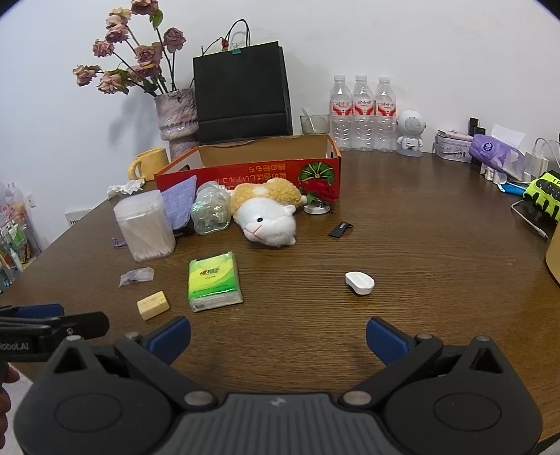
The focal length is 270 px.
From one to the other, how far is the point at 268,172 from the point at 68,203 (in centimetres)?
127.2

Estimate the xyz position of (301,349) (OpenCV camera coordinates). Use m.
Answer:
(0.017, 0.096, 0.199)

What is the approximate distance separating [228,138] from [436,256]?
61.5 centimetres

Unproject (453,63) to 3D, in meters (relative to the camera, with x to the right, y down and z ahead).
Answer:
(0.514, -0.511, 0.574)

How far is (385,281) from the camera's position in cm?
25.8

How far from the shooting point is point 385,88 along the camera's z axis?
0.64 meters

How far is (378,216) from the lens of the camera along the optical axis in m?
0.38

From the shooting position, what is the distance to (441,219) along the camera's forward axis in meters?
0.36

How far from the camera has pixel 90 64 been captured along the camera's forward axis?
722 mm

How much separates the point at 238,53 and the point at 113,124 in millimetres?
597

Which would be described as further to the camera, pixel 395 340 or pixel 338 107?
pixel 338 107

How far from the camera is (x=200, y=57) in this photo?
62.1 cm

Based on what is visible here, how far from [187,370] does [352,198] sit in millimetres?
361

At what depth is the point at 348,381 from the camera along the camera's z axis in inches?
6.59

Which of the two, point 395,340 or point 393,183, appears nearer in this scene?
point 395,340

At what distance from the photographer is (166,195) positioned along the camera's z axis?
0.40 meters

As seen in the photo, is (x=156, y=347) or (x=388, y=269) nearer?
(x=156, y=347)
